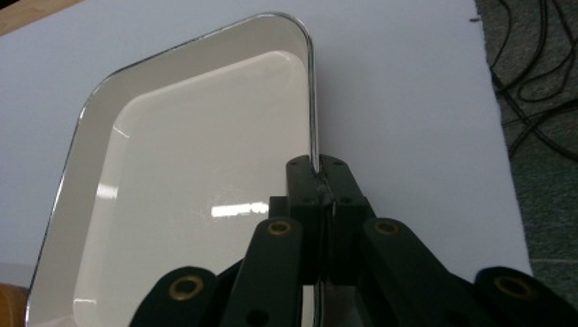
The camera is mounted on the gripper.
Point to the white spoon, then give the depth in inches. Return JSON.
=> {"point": null, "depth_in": null}
i need the depth for pixel (255, 94)
In inches, please. Return JSON.
=> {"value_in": 5.9}
Find the dish. Give the pixel, then the depth in inches. Return JSON.
=> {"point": [198, 184], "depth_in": 5.7}
dist pixel (513, 228) to pixel (455, 158) (inches)? Return JSON.
=> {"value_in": 1.2}
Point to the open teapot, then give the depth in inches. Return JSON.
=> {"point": null, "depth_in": null}
